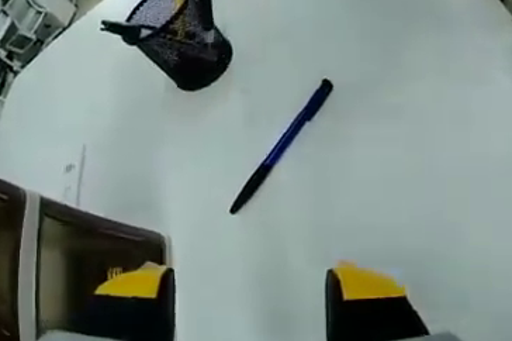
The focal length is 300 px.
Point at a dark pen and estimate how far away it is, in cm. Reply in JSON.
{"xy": [321, 95], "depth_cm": 25.7}
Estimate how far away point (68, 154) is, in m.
0.410
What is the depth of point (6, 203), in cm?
12.8
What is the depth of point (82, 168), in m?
0.375
